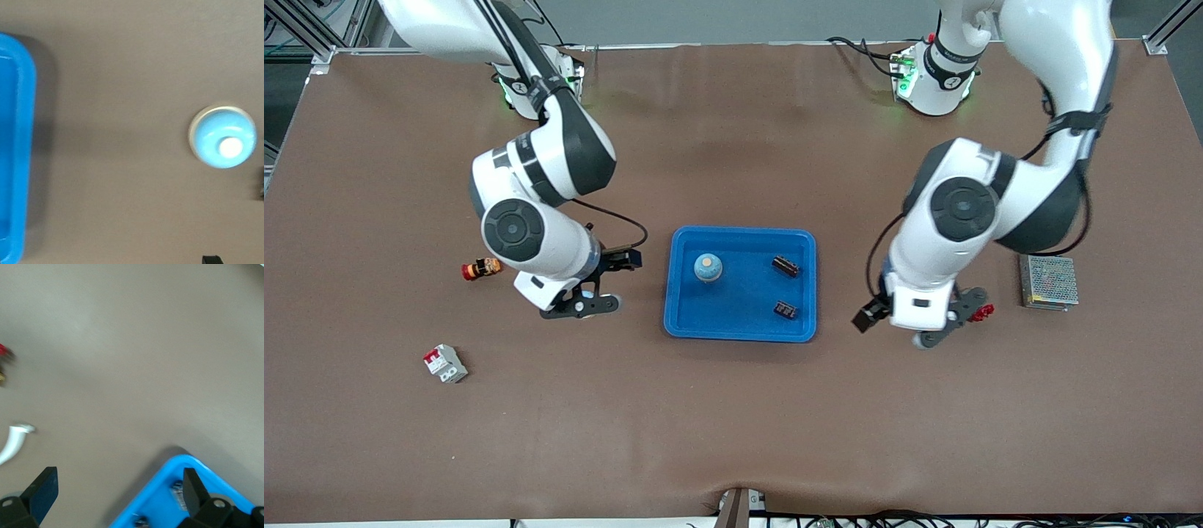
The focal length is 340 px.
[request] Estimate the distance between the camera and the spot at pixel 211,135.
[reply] That's 32.2 cm.
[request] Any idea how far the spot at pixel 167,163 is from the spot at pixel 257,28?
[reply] Somewhere around 15.9 cm.
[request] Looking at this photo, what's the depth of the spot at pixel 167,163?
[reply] It's 36.7 cm away.
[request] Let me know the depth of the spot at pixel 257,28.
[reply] The camera is 32.4 cm from the spot at pixel 257,28.
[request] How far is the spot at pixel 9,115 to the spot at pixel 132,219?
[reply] approx 17.7 cm
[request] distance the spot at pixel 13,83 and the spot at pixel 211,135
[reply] Around 20.1 cm.
